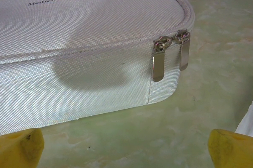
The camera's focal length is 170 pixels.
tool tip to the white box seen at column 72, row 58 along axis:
1.6 inches
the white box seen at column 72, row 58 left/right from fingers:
left: 1.5 inches
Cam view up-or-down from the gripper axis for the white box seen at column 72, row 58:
up
